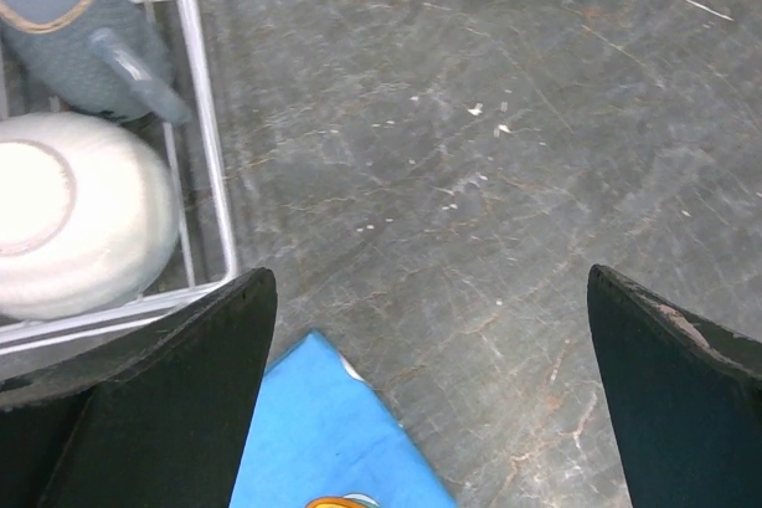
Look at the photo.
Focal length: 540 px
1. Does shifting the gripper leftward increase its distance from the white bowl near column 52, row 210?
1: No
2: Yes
1
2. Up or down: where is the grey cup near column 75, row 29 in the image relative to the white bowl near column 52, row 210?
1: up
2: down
1
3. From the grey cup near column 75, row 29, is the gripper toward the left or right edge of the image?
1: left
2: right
2
